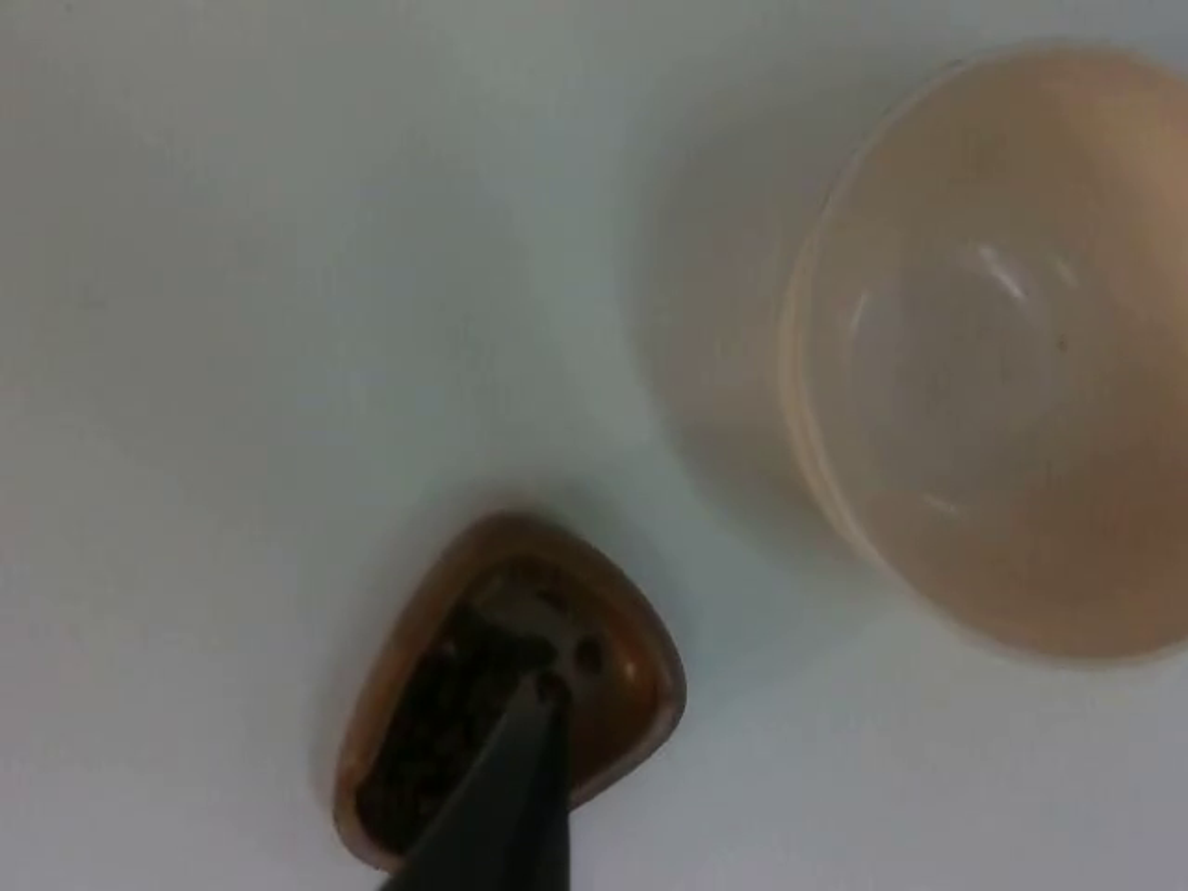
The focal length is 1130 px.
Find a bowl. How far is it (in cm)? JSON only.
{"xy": [995, 353], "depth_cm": 33.2}
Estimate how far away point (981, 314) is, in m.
0.332
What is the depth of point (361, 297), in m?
0.299
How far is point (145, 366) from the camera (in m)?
0.288
